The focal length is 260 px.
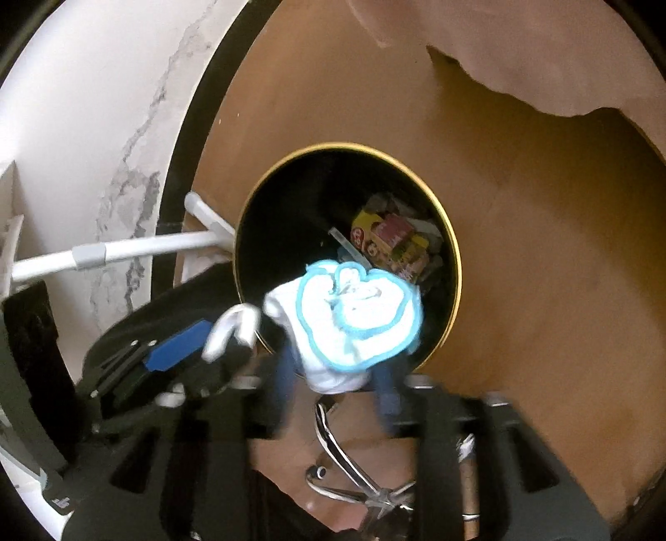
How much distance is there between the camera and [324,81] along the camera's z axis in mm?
463

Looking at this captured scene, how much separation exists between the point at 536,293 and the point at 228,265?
0.635m

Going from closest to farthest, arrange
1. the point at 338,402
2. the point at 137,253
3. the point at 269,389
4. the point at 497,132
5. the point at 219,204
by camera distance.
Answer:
the point at 269,389
the point at 497,132
the point at 137,253
the point at 338,402
the point at 219,204

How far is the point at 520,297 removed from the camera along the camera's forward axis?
0.357m

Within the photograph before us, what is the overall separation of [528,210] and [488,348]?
0.844ft

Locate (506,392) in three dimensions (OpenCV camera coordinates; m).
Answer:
(0.344, 0.232, 0.383)

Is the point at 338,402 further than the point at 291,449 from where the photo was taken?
No

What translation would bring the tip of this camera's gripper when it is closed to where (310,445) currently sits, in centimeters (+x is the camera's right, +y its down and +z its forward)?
(-7.1, 50.3, 55.4)

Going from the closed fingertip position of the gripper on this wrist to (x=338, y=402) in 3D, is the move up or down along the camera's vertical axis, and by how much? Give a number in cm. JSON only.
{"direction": "down", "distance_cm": 27.2}

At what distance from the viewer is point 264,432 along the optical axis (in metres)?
0.062

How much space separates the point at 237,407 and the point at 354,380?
0.051 m

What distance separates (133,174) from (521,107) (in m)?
0.966

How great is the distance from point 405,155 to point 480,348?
15.02 inches

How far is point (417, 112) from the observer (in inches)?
15.38

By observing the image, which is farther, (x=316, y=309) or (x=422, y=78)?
(x=422, y=78)

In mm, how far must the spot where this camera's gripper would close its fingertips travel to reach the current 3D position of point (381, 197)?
268

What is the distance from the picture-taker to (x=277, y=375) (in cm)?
8.2

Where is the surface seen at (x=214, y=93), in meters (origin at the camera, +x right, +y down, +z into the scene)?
(-0.370, -0.573, 0.597)

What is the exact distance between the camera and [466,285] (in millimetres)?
408

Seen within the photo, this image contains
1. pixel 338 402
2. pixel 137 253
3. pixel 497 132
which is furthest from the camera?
pixel 338 402

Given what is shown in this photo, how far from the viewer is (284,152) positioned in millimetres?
544

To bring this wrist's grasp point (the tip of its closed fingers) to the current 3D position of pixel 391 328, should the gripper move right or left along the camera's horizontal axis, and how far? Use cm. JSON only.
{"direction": "right", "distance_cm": 2.2}

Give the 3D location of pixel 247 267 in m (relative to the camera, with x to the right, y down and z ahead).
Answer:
(-0.105, -0.009, 0.305)

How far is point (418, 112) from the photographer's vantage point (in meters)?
0.389

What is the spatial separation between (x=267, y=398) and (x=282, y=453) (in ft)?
3.102

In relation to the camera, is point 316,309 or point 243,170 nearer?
point 316,309

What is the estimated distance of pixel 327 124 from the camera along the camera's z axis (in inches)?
18.89
